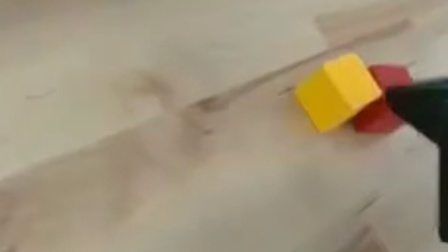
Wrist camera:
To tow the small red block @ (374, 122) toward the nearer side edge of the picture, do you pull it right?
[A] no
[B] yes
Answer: [B]
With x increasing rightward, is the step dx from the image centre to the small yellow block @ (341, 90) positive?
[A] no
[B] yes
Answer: [B]
